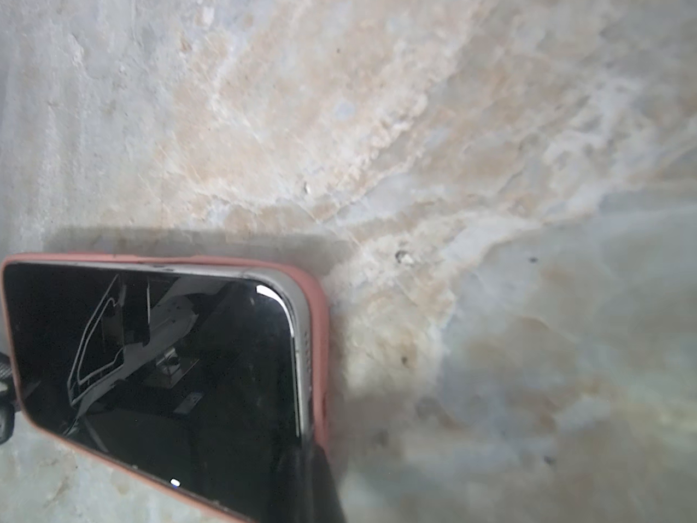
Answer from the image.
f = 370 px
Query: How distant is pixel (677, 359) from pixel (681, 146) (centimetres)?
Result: 3.7 cm
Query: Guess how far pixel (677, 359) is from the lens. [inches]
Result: 3.1 in
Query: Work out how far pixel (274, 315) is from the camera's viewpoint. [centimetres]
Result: 9.1 cm
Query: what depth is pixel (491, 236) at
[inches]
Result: 3.5 in
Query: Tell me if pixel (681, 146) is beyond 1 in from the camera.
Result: yes
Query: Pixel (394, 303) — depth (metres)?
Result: 0.097 m
